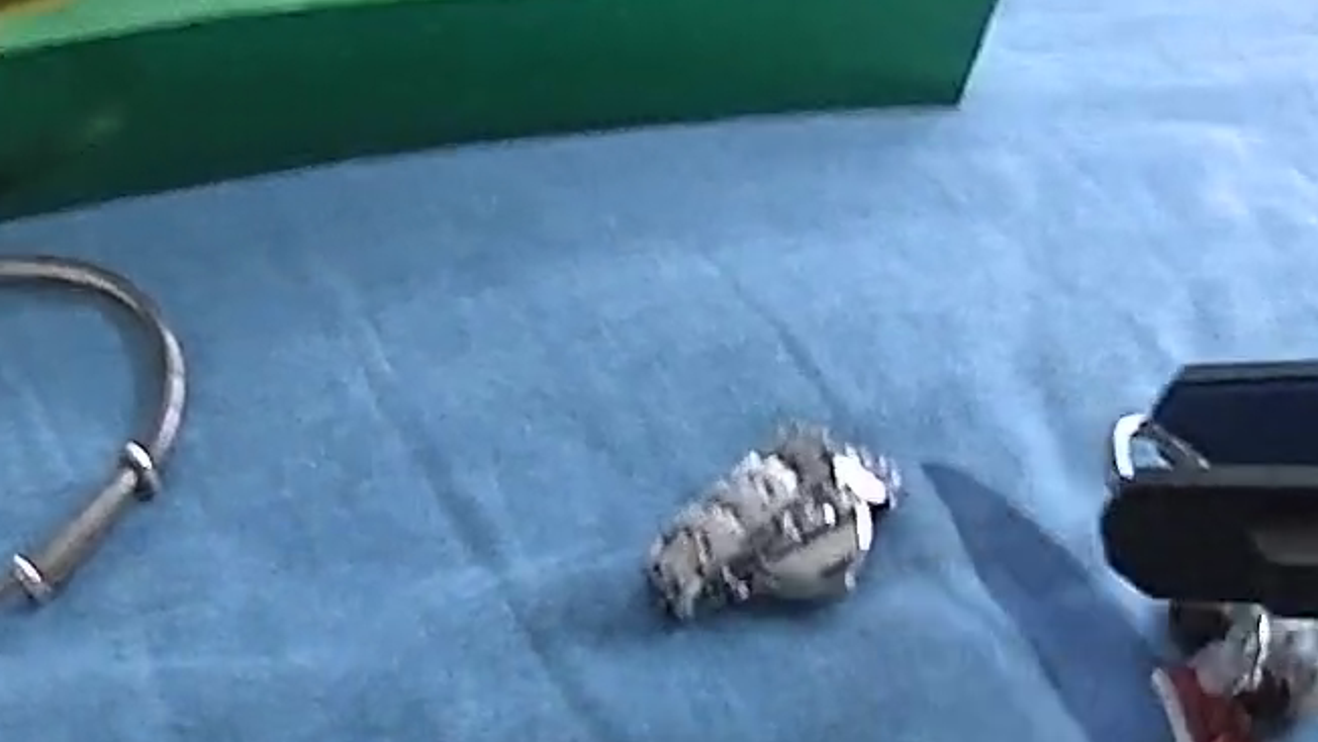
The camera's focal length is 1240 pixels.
camera frame: the location of the silver watch at (777,524) relative to the green tray at (253,94), as left/right, up/down, forward/back distances? Give it in centimeters.
right 8.4; down 7.3; back 2.7
I'm curious, is the silver watch at (777,524) narrower than 1 cm? True or false?
False
